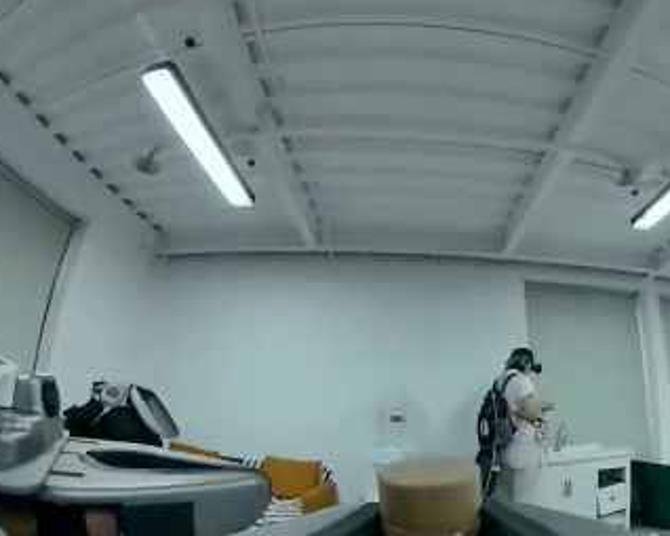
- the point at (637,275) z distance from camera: 2.58 meters.
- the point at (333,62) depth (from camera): 1.74 meters.
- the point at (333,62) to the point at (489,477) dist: 2.75 meters.
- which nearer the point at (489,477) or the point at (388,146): The point at (489,477).
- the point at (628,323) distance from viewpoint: 2.46 meters.
